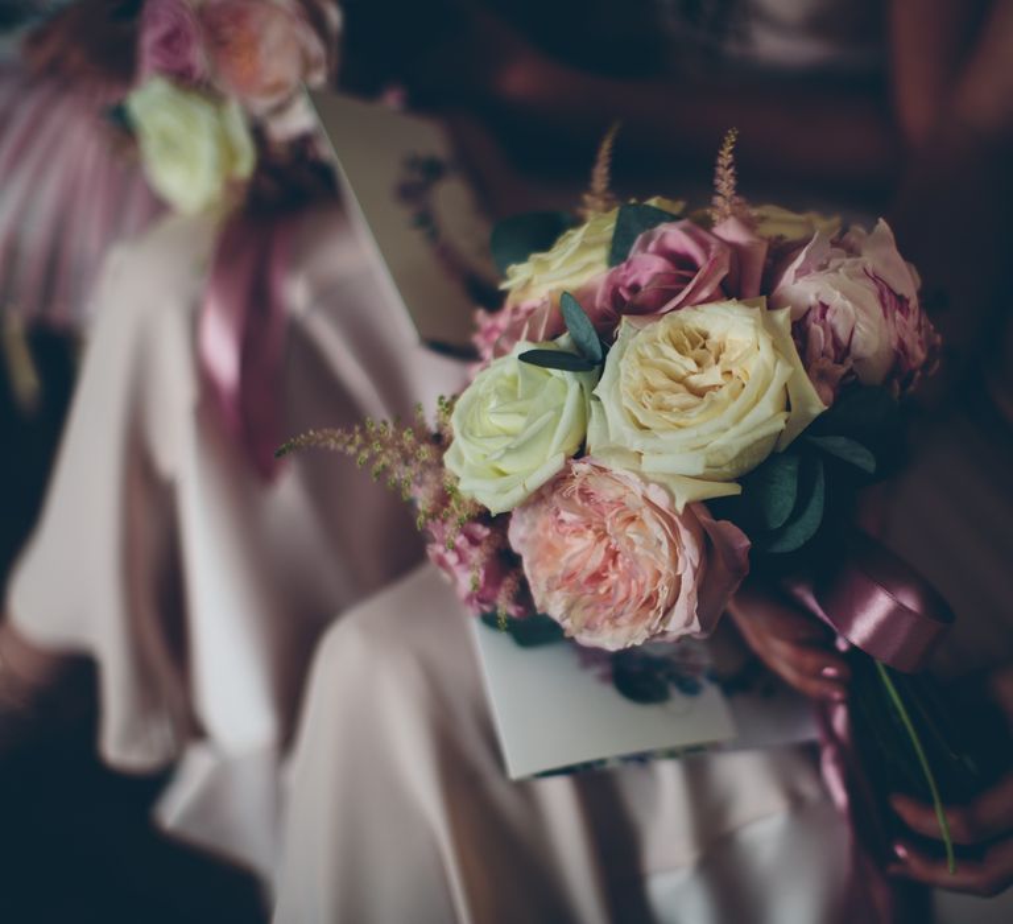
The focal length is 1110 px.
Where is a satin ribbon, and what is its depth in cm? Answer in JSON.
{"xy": [247, 334], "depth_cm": 67.8}
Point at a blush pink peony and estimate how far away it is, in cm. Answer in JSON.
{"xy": [625, 559], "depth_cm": 42.1}
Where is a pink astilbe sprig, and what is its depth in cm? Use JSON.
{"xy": [434, 506], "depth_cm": 46.6}
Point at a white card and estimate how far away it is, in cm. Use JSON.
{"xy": [412, 211], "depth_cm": 65.5}
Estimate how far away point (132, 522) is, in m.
0.753
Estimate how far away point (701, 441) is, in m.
0.390
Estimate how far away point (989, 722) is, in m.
0.515
